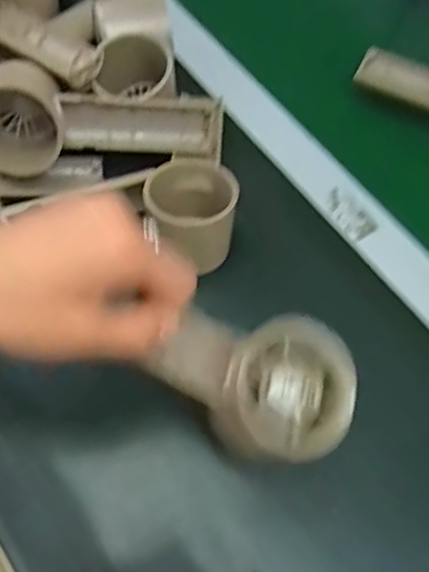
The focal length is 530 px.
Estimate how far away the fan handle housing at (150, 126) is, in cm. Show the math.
Edges: (63, 117), (223, 129)
Physical span: about 11.1 cm
Apparent span = sqrt((223 - 63)^2 + (129 - 117)^2) = 160 px
Depth = focal length * physical span / apparent span = 530 * 11.1 / 160 = 36.8 cm
